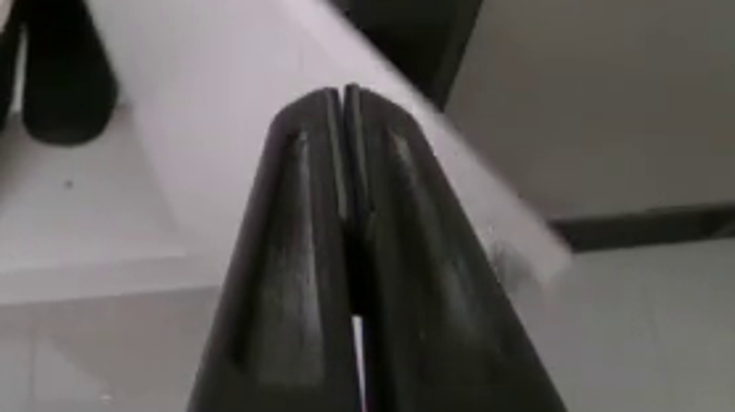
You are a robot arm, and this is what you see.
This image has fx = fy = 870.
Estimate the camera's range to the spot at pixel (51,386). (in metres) 0.998
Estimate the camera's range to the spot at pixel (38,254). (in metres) 0.919
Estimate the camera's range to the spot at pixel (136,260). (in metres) 0.958
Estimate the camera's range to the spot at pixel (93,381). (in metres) 1.004
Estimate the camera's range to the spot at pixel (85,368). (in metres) 1.005
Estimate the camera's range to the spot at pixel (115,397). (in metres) 1.002
